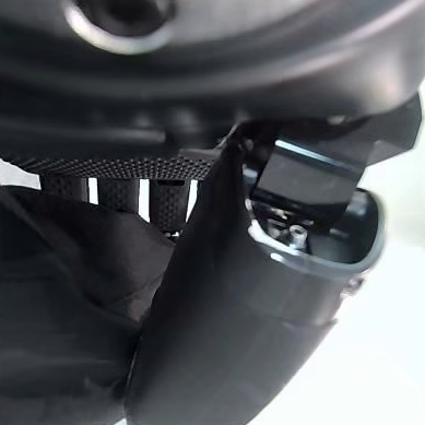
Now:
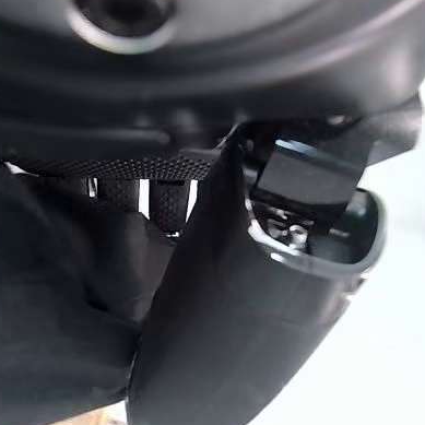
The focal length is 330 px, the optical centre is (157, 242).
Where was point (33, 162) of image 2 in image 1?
on the gripper
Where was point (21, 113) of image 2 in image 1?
on the gripper
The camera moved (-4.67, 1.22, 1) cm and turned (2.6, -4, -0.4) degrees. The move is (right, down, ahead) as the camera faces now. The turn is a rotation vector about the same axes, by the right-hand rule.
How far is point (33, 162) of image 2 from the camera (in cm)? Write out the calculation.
Same point in image 1: it moves with the camera, so can't triangulate
Depth ≈ 8.7 cm
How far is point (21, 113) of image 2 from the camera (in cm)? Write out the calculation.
Same point in image 1: it moves with the camera, so can't triangulate
Depth ≈ 5.4 cm
